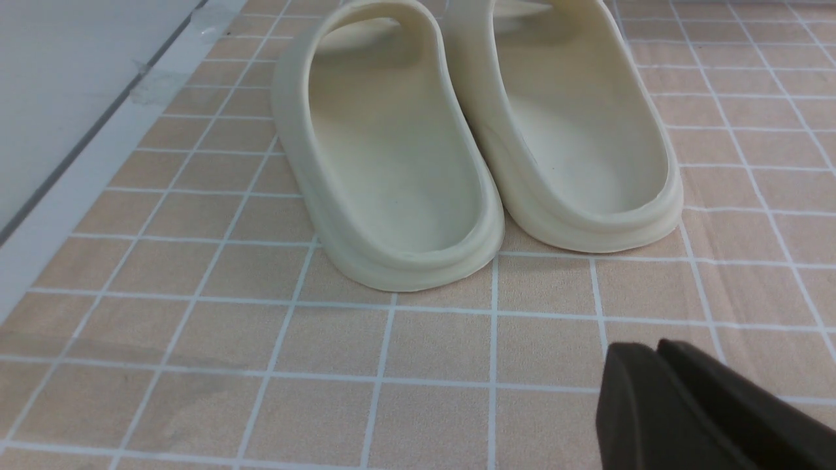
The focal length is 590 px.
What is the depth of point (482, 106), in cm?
33.3
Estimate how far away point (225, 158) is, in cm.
37.0
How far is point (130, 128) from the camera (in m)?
0.40
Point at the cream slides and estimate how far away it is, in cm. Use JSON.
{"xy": [405, 144], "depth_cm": 33.8}
